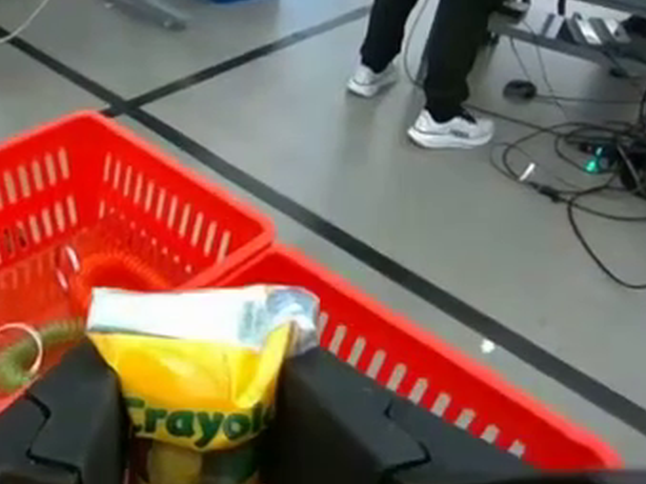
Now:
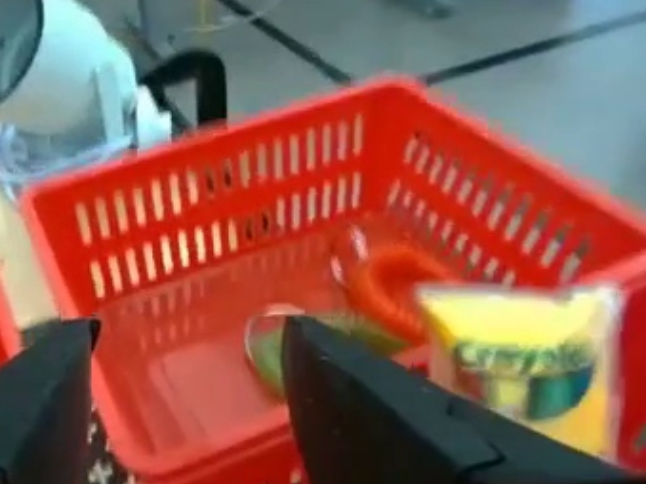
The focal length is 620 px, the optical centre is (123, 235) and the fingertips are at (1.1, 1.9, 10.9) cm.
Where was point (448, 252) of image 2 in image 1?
[151, 251]
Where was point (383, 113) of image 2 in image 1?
[80, 142]
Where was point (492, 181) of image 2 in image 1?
[164, 192]
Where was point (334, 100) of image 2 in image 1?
[36, 134]
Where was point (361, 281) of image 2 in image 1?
[76, 289]
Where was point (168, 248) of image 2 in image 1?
out of view
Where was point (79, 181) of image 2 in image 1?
out of view
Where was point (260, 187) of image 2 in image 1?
out of view
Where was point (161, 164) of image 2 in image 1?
out of view
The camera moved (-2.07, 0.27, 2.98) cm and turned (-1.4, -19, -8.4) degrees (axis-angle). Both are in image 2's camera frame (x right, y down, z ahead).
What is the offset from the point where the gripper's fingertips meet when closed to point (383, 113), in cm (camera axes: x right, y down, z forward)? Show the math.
In image 1: (80, 142)
Lens distortion: small
Corrected for the turn = (80, 142) rotated by (1.4, 19, 8.4) degrees = (305, 133)
Disparity in x = 305 - 383 = -78 px
Pixels from centre = 305 - 123 = 182 px
Depth = (focal length * move right - pixels from centre * move ahead) / disparity = (620 * (-2.07) - 182 * 2.98) / (-78) = (-1283.4 - 542.36) / (-78) = -1825.76 / (-78) = 23.4 cm
Right of the camera = (x - centre x) * depth / focal length = (383 - 123) * 23.4 / 620 = 9.8 cm
Down from the camera = (y - centre y) * depth / focal length = (113 - 235) * 23.4 / 620 = -4.6 cm
From the fingertips = (right, down, depth) - fingertips = (9.8, -4.6, 23.4) - (1.1, 1.9, 10.9) = (8.7, -6.5, 12.5) cm
Between the fingers? no
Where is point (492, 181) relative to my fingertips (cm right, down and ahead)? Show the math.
In image 1: (164, 192)
Lens distortion: small
Corrected for the turn = (164, 192) rotated by (1.4, 19, 8.4) degrees = (391, 195)
Disparity in x = 391 - 492 = -101 px
Pixels from centre = 391 - 123 = 268 px
Depth = (focal length * move right - pixels from centre * move ahead) / disparity = (620 * (-2.07) - 268 * 2.98) / (-101) = (-1283.4 - 798.64) / (-101) = -2082.04 / (-101) = 20.6 cm
Right of the camera = (x - centre x) * depth / focal length = (492 - 123) * 20.6 / 620 = 12.3 cm
Down from the camera = (y - centre y) * depth / focal length = (181 - 235) * 20.6 / 620 = -1.8 cm
From the fingertips = (right, down, depth) - fingertips = (12.3, -1.8, 20.6) - (1.1, 1.9, 10.9) = (11.2, -3.7, 9.7) cm
Between the fingers? no
